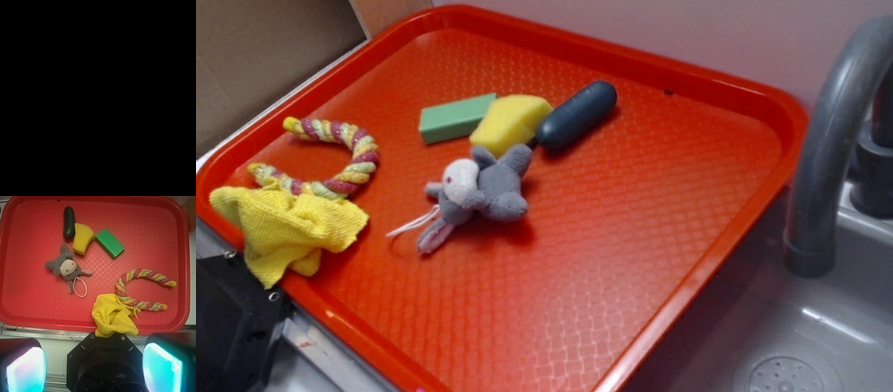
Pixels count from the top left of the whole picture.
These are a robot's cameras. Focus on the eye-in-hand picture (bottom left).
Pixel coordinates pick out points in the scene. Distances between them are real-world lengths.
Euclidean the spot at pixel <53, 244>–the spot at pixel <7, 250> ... 4.1 inches
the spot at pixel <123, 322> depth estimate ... 8.9 inches
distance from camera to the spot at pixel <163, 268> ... 11.4 inches
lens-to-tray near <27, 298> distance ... 10.8 inches
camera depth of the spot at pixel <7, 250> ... 11.0 inches
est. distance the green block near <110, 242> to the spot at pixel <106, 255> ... 1.0 inches
